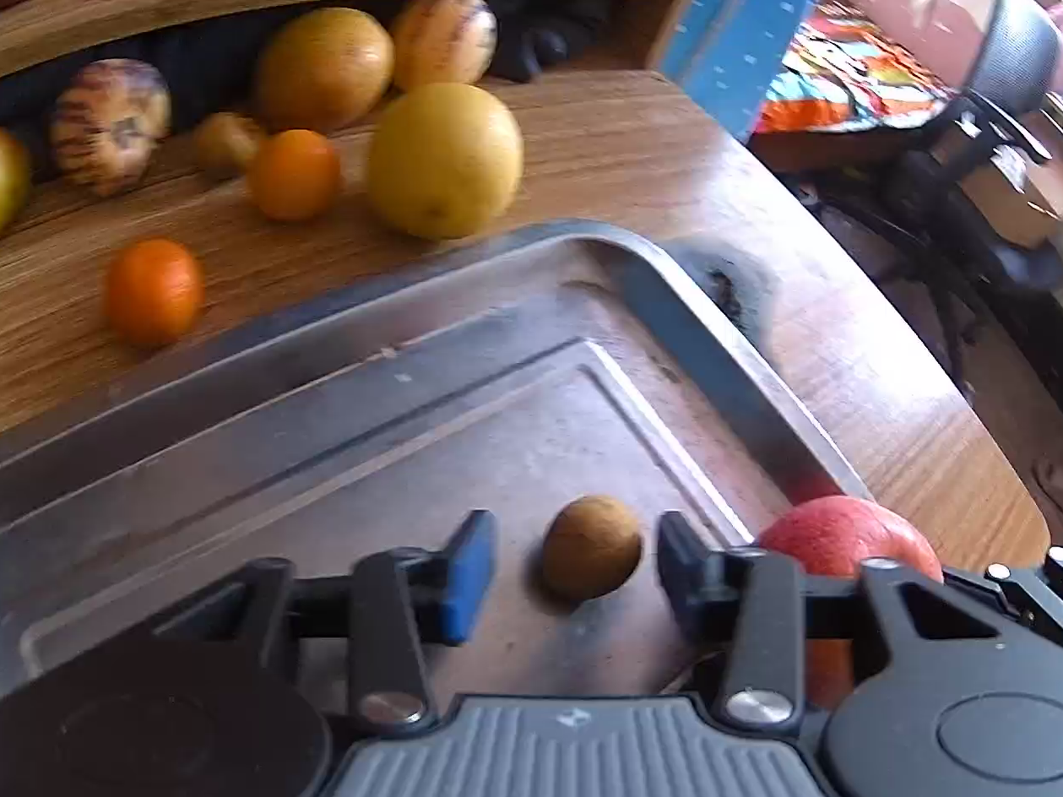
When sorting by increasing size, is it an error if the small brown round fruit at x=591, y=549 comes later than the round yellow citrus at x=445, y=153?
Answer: Yes
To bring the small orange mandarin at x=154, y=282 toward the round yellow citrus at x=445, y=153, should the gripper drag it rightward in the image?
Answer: Yes
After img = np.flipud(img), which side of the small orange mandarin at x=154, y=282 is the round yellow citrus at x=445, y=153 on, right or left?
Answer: Right
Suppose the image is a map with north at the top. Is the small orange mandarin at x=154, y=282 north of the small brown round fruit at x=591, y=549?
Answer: Yes
